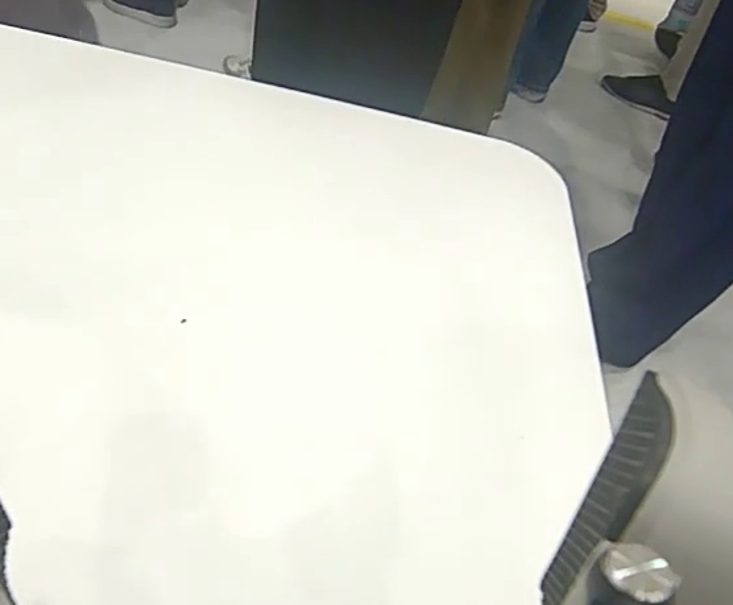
Estimate how far from the lens the spot at x=244, y=332 is.
Answer: ~13.0 inches
What's the depth of the spot at x=359, y=294 in this frame?
Answer: ~14.5 inches
How far back is the spot at x=15, y=81 relative to the spot at x=63, y=497, as seen by the camera?
Answer: ~7.7 inches
I want the one farther from the camera, the spot at x=439, y=585 or the spot at x=642, y=12.
Answer: the spot at x=642, y=12
